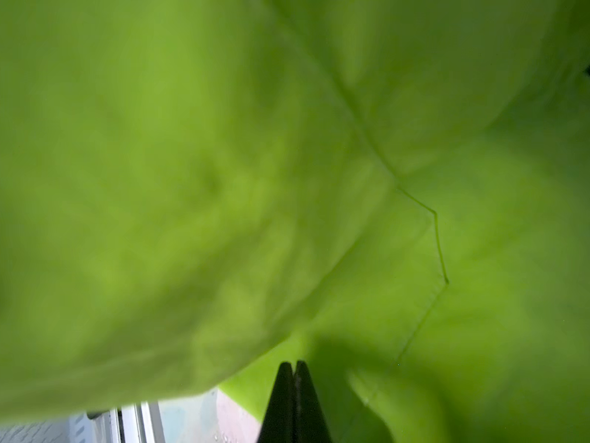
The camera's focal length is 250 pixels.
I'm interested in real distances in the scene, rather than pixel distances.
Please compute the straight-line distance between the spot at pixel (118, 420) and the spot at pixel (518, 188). Approx. 33.0 cm
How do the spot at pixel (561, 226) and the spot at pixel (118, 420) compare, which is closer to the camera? The spot at pixel (561, 226)
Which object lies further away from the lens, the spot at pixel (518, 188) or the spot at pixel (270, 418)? The spot at pixel (518, 188)
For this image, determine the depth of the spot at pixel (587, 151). Approx. 8.9 cm
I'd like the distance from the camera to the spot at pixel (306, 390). Approx. 7.5 cm
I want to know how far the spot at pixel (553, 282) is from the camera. Approx. 8.2 cm
